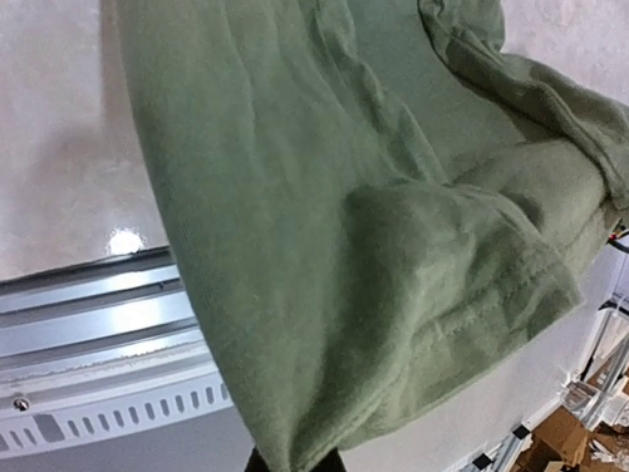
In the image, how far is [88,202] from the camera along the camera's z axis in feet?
0.641

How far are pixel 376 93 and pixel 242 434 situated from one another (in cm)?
27.3

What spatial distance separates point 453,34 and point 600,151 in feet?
0.403

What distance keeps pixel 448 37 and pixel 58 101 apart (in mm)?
231

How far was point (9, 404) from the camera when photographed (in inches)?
8.25

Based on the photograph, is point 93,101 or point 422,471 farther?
point 422,471

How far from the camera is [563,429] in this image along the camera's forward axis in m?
3.197

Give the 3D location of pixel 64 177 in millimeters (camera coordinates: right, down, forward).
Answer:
(-123, -27, 184)

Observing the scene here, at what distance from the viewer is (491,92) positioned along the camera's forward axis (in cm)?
23.6

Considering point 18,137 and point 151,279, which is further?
point 151,279

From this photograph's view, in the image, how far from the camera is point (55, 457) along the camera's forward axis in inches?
9.45

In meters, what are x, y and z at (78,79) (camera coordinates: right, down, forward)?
(-0.111, -0.072, 0.170)

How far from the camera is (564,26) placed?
12.93 inches

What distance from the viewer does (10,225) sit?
0.584 feet

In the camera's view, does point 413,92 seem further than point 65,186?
Yes

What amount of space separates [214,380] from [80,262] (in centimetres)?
12.6

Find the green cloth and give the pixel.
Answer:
(372, 202)

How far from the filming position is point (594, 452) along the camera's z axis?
3.130m
